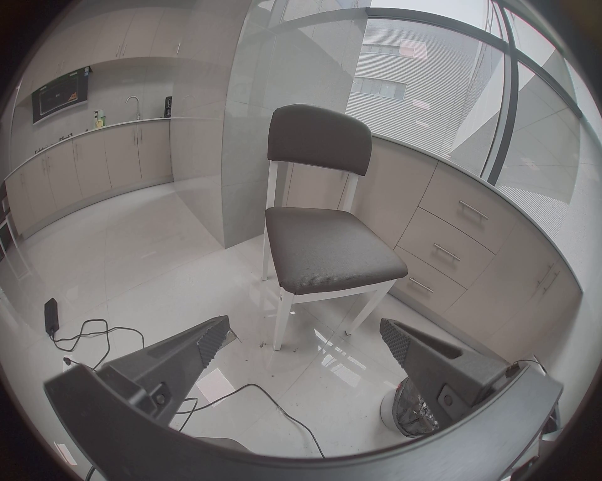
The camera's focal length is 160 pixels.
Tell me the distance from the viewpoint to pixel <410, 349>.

6.3 cm

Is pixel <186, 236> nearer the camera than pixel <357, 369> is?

no

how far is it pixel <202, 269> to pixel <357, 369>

89.2 cm

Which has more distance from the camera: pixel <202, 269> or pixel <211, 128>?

pixel <202, 269>

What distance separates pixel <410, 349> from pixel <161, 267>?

106.0 cm

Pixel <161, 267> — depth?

71.9 cm

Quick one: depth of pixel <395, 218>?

72.3 cm

